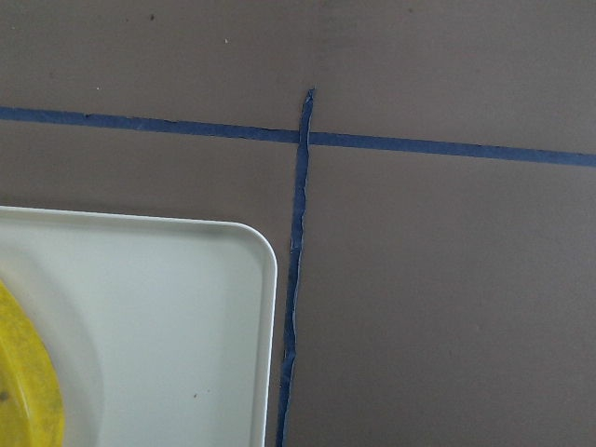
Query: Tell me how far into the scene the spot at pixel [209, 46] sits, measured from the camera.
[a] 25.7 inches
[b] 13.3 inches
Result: [b]
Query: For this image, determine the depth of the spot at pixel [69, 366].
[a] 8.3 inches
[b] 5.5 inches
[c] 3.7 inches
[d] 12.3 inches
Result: [d]
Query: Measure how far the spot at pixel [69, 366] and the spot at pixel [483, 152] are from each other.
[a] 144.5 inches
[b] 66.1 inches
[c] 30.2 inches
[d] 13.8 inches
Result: [d]
